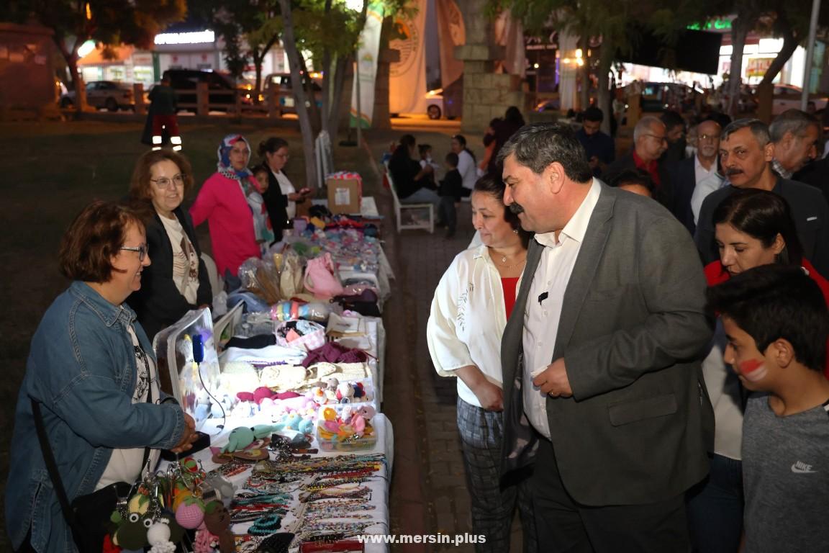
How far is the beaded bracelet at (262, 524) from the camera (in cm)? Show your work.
Edge pixels: (247, 531), (282, 519)
Physical size ≈ 13.8 cm
Size in pixels = sqrt((282 - 247)^2 + (531 - 519)^2) = 37 px
Focal length ≈ 800 px
Depth = focal length * physical size / size in pixels = 800 * 13.8 / 37 = 298.4 cm
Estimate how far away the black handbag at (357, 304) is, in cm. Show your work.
Edge pixels: (333, 301), (377, 301)
Physical size ≈ 35.3 cm
Size in pixels = 377 - 333 = 44 px
Depth = focal length * physical size / size in pixels = 800 * 35.3 / 44 = 641.8 cm
